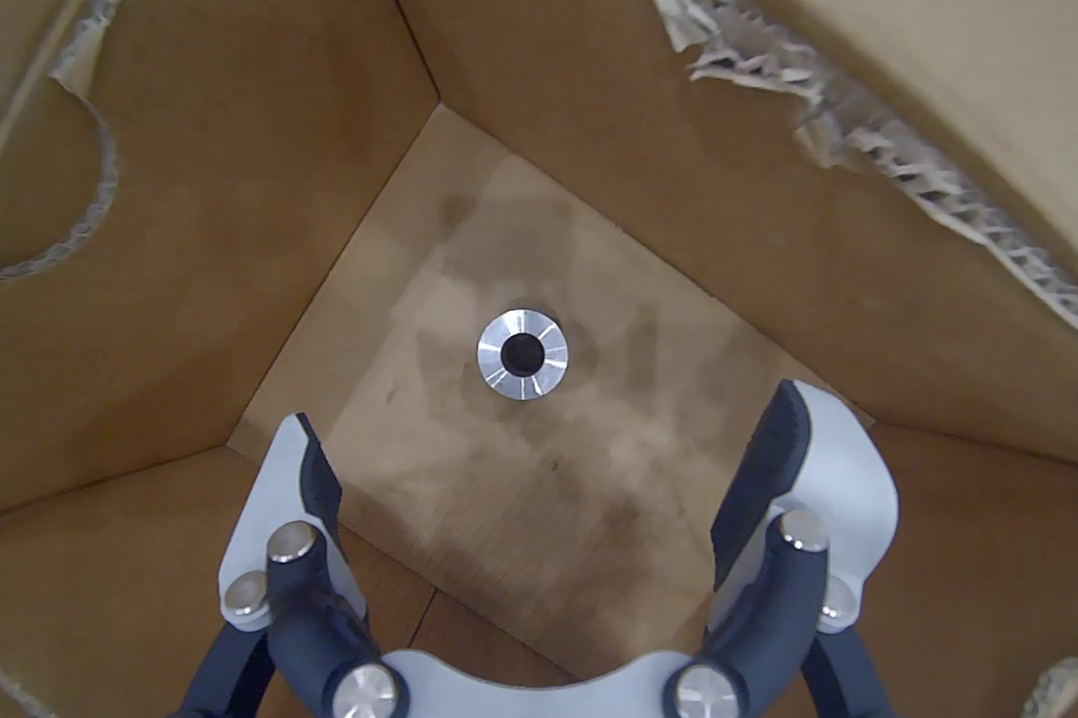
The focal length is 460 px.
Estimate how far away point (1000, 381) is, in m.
0.129
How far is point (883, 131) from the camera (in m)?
0.084
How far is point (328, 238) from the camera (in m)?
0.220
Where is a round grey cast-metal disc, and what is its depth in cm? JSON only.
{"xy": [522, 345], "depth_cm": 19.7}
